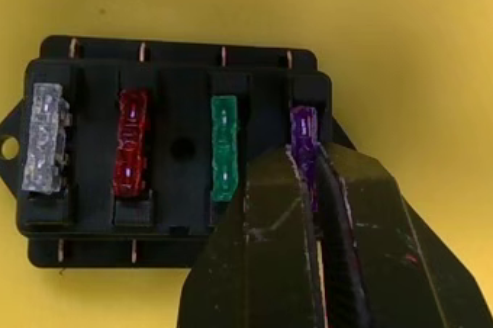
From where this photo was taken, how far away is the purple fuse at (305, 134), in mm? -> 111 mm or so.
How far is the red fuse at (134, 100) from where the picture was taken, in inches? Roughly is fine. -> 5 in from the camera.
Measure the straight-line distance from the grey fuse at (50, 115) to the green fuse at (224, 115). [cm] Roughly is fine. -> I'd say 3 cm.
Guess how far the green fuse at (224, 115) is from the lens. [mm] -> The green fuse at (224, 115) sits about 119 mm away.
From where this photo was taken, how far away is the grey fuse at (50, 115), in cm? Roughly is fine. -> Depth: 11 cm.
